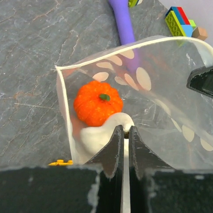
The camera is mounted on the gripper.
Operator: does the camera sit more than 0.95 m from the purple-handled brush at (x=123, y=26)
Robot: No.
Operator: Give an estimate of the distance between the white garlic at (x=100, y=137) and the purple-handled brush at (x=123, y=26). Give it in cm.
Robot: ~32.4 cm
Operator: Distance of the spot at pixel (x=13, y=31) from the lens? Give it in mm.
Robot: The spot at pixel (x=13, y=31) sits about 382 mm away.
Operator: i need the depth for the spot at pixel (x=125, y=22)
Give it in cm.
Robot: It's about 43.0 cm away.
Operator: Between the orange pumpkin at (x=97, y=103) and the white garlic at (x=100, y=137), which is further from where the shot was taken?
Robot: Probably the orange pumpkin.
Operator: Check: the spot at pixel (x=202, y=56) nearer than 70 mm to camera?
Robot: No.
